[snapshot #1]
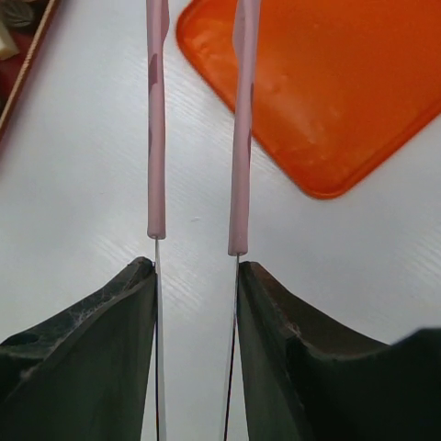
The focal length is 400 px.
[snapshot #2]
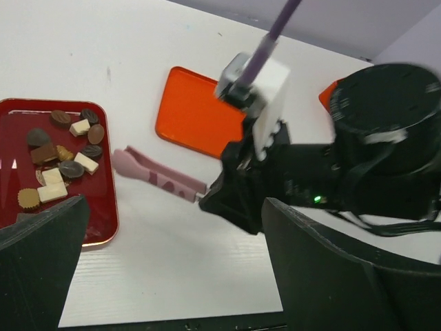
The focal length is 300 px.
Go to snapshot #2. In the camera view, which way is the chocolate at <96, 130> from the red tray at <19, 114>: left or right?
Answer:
right
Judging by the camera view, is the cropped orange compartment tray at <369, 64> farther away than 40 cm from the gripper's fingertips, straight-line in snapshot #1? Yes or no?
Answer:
no
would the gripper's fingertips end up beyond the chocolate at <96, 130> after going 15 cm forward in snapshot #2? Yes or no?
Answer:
no
